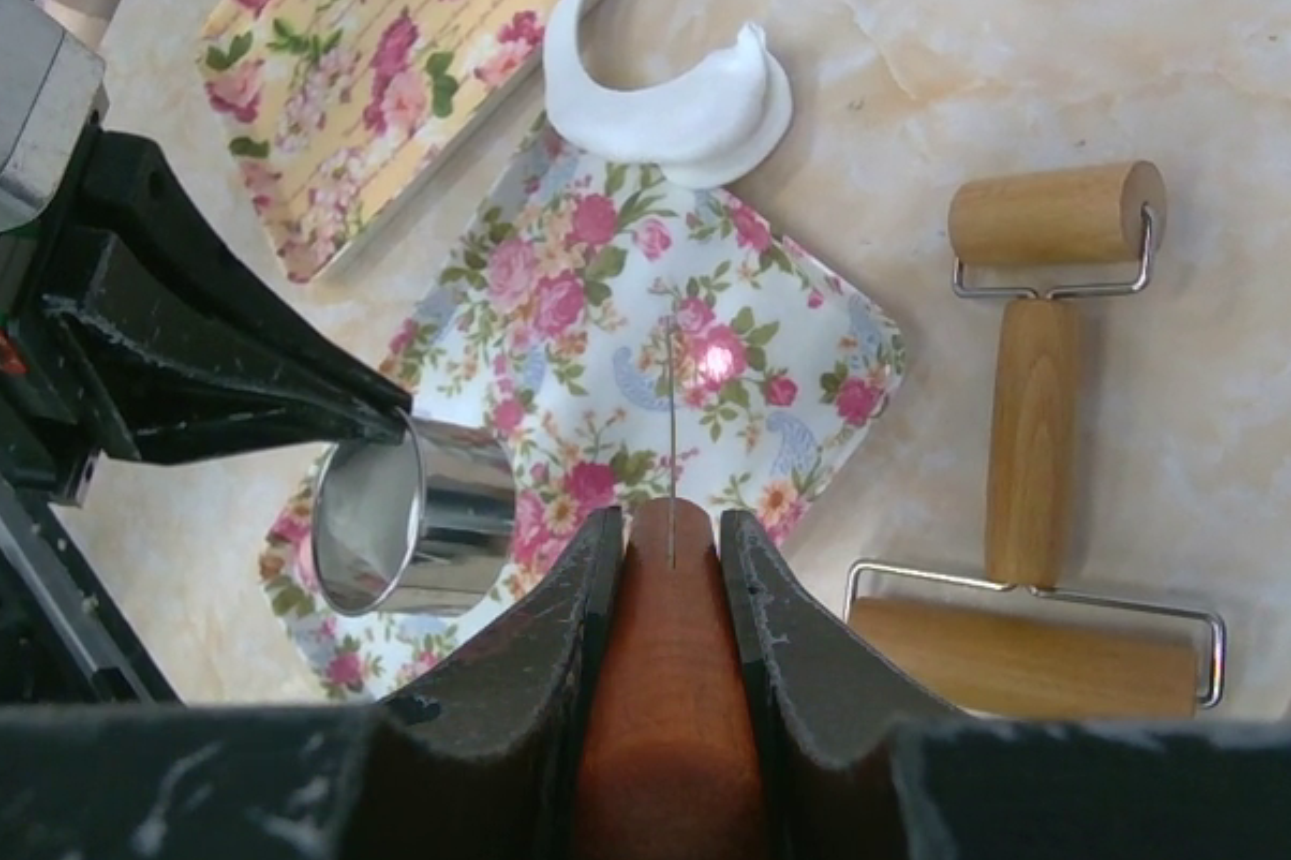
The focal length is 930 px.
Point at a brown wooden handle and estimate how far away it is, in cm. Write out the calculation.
Pixel: (1041, 324)
Edge pixels: (1024, 583), (1041, 301)
Apparent size = √((1041 - 1024)² + (583 - 301)²) = 283 px
Physical size ≈ 8.8 cm
Depth = focal length × physical size / apparent size = 930 × 8.8 / 283 = 28.9 cm
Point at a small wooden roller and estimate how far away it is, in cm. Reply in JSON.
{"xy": [1015, 668], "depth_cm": 28.5}
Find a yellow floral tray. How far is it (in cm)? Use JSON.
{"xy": [378, 20], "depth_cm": 49.8}
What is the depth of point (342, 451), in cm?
31.1
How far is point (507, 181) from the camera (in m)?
0.426
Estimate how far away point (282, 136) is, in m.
0.527
